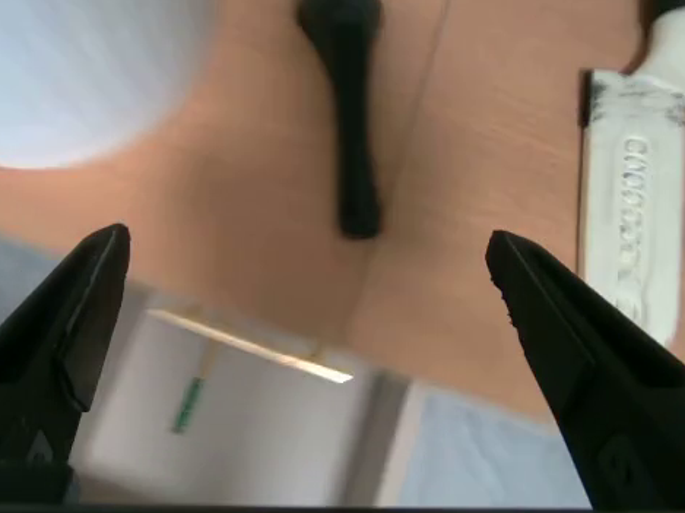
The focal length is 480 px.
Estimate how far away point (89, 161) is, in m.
0.26
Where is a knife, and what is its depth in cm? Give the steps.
Pixel: (637, 103)
Edge pixels: (584, 154), (684, 168)
Size in pixels = √((684 - 584)² + (168 - 154)²) = 101 px
Physical size ≈ 4.9 cm
Depth = focal length × physical size / size in pixels = 480 × 4.9 / 101 = 23.3 cm
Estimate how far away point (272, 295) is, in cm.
24.1
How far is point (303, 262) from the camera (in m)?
0.25
